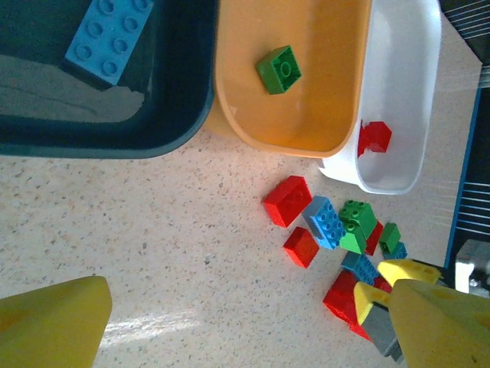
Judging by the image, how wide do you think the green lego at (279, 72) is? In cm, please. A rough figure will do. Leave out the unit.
4
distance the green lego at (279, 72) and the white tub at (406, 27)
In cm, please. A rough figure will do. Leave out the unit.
23
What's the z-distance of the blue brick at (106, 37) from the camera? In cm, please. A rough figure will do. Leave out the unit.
19
